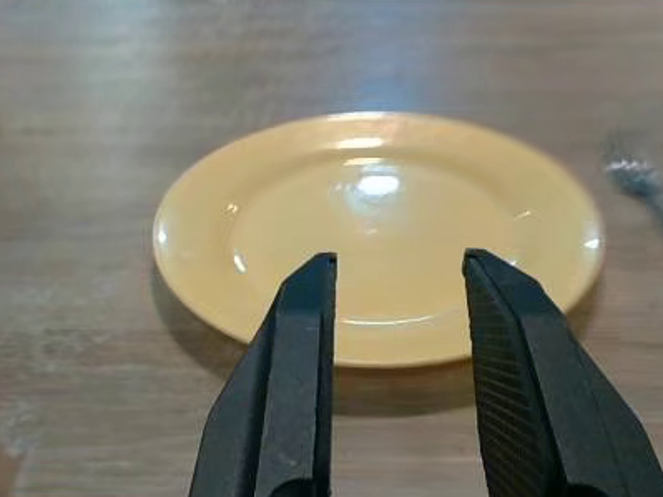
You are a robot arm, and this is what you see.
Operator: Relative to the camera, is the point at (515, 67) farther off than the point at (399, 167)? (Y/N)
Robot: Y
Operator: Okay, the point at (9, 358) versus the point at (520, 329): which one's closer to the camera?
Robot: the point at (520, 329)
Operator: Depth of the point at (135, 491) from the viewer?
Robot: 223 mm
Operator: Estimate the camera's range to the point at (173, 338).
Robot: 280 mm
